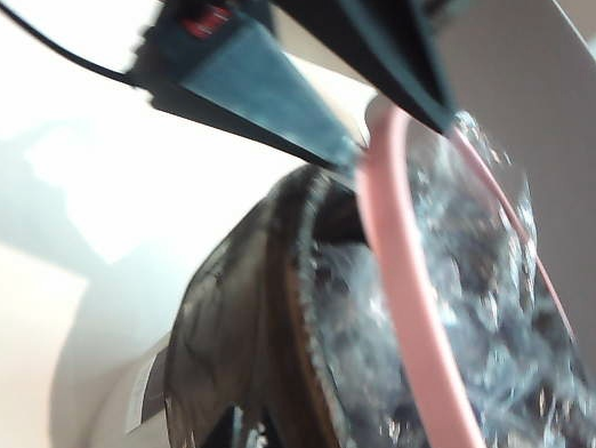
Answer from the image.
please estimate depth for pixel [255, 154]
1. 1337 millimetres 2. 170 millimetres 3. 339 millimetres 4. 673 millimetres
4
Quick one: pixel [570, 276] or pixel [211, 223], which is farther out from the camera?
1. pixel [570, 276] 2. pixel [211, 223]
1
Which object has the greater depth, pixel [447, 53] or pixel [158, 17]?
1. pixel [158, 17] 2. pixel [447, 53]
2
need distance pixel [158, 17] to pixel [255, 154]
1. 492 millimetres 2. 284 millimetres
1
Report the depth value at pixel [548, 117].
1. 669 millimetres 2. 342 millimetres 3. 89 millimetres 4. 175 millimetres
1
